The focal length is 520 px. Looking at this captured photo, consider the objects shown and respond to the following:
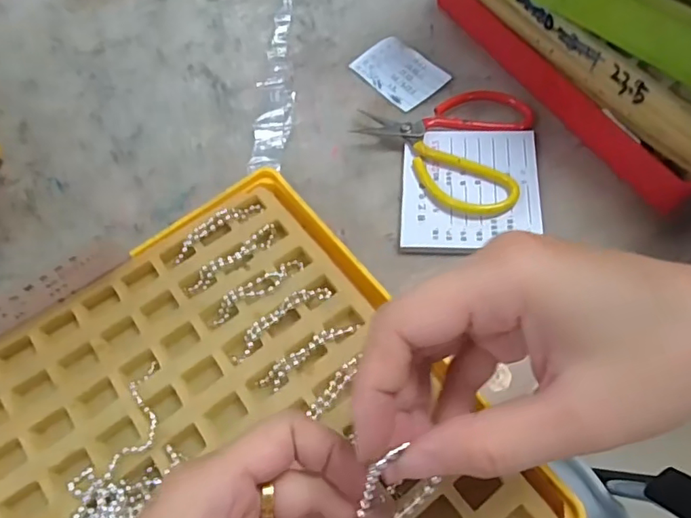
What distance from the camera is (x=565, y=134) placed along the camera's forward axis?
375 mm

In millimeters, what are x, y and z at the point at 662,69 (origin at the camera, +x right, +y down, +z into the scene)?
(191, -113, 309)

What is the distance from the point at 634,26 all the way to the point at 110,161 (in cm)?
36.8

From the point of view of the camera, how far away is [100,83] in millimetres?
453

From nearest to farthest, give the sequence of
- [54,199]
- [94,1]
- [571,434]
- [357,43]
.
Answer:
[571,434]
[54,199]
[357,43]
[94,1]

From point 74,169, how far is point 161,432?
240 mm

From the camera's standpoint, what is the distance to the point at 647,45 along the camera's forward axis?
0.31 m

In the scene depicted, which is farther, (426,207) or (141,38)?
(141,38)

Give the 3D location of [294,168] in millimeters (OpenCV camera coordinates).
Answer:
(-36, -65, 387)

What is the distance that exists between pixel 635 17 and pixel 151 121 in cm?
34.4

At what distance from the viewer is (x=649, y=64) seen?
31.3cm

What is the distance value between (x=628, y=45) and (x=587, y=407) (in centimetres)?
27.0

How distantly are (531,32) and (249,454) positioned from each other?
1.124 ft

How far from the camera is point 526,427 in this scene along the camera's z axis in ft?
0.47

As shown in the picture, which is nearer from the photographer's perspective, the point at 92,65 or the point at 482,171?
the point at 482,171

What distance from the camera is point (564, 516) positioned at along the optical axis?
235mm

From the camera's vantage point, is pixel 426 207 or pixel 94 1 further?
pixel 94 1

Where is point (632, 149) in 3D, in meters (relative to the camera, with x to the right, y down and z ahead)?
(0.186, -0.071, 0.332)

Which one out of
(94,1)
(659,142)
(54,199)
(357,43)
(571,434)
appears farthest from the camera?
(94,1)

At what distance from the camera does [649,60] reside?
1.023ft

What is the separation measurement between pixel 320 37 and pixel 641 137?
266mm

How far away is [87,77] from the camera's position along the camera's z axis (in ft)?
1.50

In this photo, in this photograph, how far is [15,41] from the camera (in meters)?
0.48
